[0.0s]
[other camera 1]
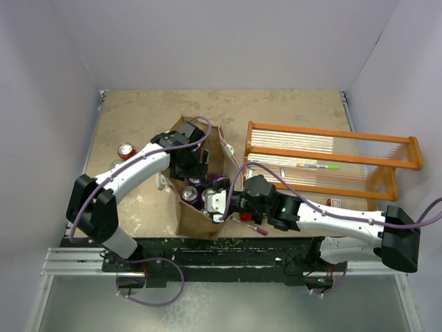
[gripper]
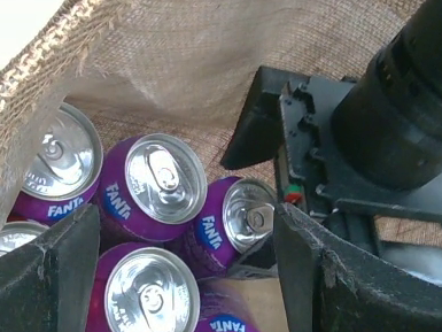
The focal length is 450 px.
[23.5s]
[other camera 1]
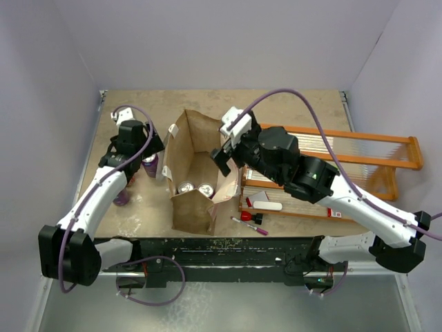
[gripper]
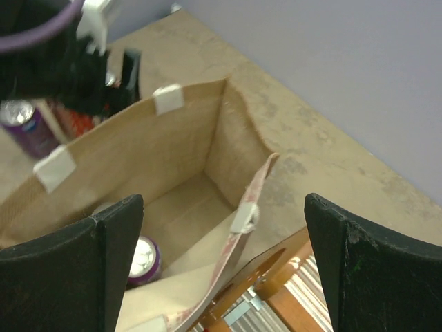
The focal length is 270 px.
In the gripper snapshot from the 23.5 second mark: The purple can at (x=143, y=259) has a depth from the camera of 38.0 centimeters.
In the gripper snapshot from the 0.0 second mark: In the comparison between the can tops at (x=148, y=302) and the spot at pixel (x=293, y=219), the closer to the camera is the spot at pixel (x=293, y=219).
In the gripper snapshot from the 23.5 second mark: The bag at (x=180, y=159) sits 47.5 centimeters from the camera.
